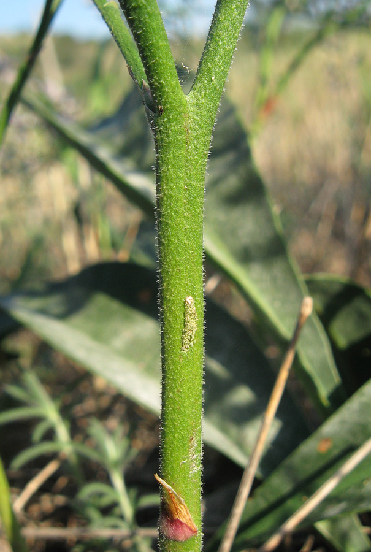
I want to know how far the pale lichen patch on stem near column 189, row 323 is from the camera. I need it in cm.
The depth is 11.2 cm.
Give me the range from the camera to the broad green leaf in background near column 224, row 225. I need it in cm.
I'd say 17.4 cm.
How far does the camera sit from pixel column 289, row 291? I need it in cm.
Depth: 16.9 cm.
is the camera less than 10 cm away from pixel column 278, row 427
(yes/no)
no
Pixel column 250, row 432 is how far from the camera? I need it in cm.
About 16.4 cm.
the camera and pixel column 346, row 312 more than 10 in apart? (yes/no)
no
